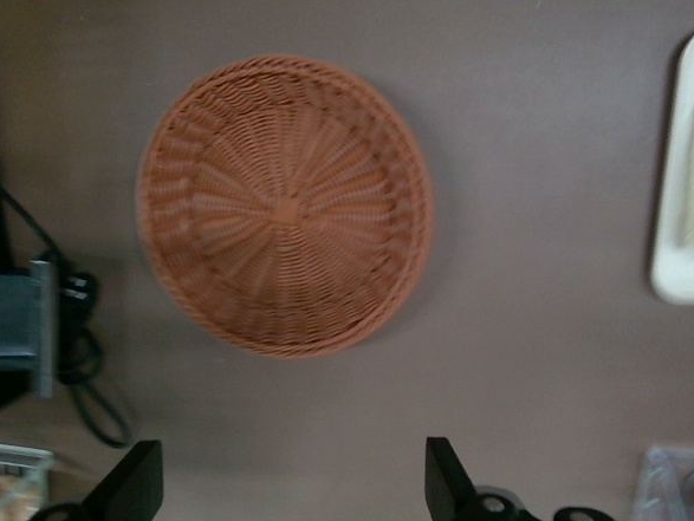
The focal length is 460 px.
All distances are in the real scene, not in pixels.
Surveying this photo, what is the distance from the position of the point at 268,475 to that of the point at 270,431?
0.199ft

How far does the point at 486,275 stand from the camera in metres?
0.489

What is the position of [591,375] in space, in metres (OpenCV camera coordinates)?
(0.271, 0.127, 0.498)

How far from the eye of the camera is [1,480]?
0.597 m

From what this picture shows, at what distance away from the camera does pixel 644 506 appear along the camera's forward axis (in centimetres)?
52.0

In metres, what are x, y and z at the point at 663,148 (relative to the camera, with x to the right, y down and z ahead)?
(0.314, -0.111, 0.445)

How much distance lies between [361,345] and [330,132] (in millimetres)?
235

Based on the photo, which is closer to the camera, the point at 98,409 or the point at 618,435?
the point at 618,435

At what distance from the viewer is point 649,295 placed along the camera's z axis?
47.4 centimetres

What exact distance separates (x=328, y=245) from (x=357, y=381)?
0.541ft

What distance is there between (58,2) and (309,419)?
53.1 centimetres

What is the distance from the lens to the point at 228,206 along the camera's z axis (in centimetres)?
49.2

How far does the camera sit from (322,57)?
0.466m

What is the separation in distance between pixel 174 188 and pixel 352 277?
207 millimetres

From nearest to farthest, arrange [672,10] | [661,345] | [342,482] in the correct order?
[672,10]
[661,345]
[342,482]

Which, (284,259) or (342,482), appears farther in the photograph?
(342,482)

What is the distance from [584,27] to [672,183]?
0.579 ft

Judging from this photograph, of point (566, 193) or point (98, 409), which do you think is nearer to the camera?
point (566, 193)

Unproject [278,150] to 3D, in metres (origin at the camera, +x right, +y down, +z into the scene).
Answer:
(-0.070, -0.113, 0.474)

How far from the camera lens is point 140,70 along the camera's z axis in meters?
0.490

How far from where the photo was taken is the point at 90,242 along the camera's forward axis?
53.5 centimetres

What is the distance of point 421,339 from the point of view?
512 millimetres

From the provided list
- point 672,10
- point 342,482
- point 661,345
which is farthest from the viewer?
point 342,482
